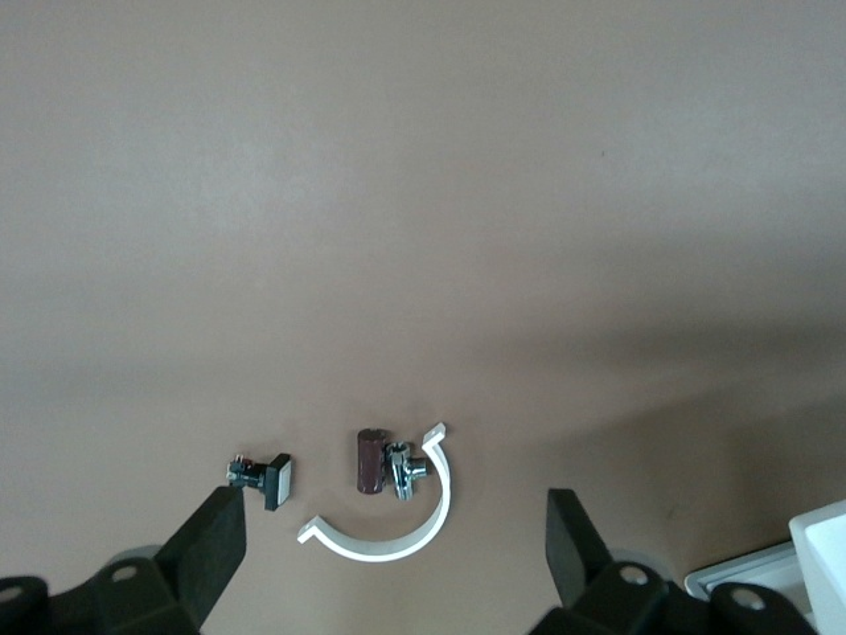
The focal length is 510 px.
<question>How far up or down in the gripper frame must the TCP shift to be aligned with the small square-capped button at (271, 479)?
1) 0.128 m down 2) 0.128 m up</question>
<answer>1)</answer>
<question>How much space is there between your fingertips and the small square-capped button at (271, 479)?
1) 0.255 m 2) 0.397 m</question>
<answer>2)</answer>
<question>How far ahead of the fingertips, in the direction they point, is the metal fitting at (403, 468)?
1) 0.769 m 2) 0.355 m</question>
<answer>2)</answer>
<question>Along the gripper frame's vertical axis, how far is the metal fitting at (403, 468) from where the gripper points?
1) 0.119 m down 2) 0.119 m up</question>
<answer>1)</answer>
